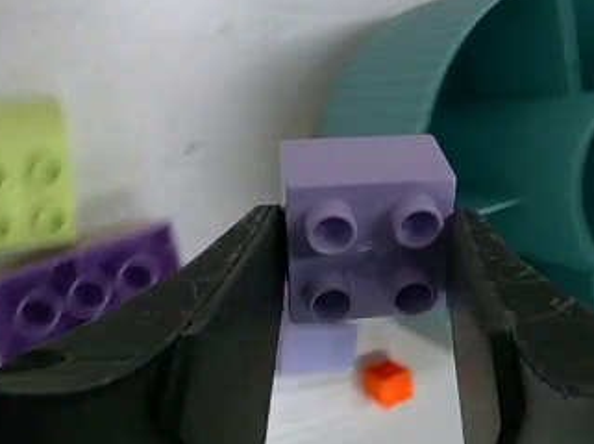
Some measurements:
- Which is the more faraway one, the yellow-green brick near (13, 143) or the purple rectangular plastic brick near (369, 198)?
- The yellow-green brick
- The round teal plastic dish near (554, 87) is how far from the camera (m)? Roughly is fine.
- Around 0.26 m
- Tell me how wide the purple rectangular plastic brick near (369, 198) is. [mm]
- Around 30 mm
